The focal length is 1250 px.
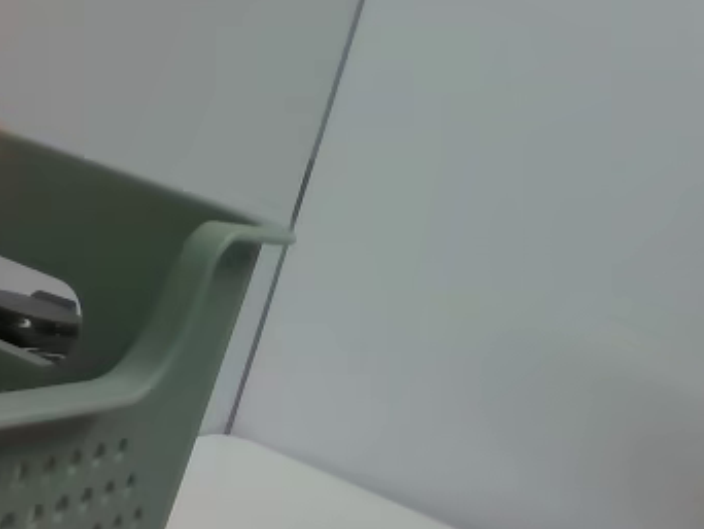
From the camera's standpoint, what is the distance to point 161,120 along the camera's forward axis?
701mm

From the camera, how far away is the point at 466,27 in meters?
0.846

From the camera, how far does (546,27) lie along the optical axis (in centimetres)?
82.9

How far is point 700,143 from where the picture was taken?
2.620ft

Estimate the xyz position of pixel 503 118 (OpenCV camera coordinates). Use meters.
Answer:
(0.101, -0.098, 0.837)

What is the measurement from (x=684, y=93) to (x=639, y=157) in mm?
48

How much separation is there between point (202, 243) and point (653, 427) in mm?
590

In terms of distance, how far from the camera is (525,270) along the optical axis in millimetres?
832

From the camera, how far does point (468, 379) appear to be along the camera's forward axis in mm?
843

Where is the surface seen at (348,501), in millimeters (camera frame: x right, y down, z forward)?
(-2, 153, 810)

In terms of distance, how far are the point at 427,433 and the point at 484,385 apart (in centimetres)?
5.2

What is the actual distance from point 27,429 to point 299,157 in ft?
2.096

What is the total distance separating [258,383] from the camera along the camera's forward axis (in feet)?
2.919

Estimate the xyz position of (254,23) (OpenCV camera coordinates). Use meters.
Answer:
(-0.059, -0.146, 0.758)

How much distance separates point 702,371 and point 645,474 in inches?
2.98

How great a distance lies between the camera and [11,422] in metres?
0.215

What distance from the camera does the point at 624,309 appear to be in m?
0.812

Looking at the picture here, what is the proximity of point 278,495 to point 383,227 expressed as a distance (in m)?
0.200
